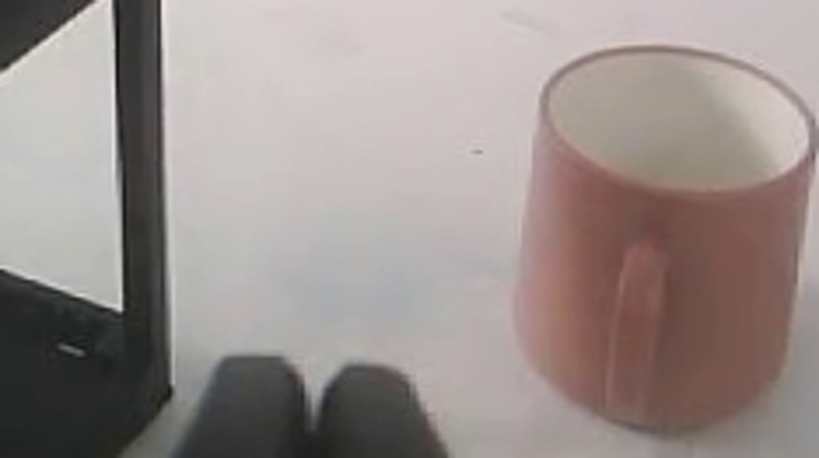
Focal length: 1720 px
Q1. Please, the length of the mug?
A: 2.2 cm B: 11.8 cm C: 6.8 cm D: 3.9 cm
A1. B

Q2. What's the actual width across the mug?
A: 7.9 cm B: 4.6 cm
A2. A

